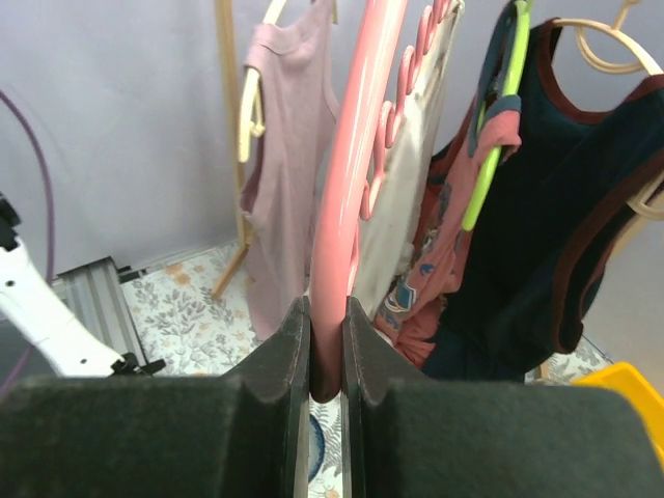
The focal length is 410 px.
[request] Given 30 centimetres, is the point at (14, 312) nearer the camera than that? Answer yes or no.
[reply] no
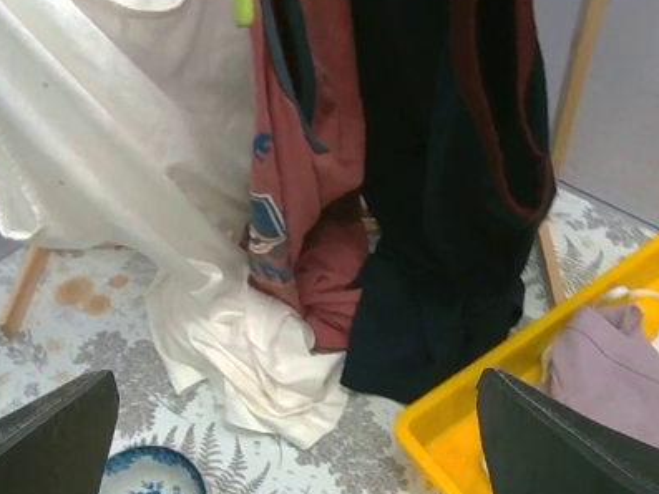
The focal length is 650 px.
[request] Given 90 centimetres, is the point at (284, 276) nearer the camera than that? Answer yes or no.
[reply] yes
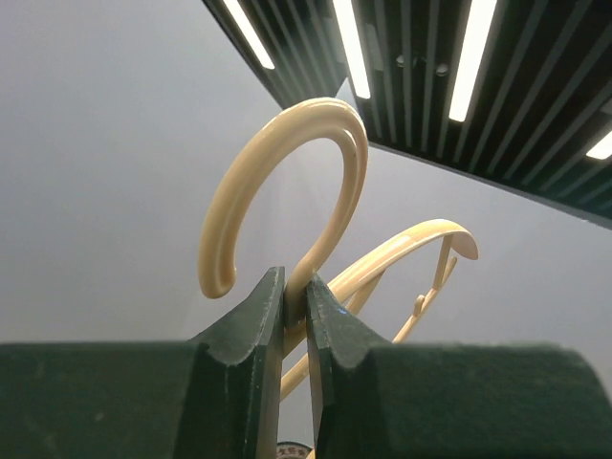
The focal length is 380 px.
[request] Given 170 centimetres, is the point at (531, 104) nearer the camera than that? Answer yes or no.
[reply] no
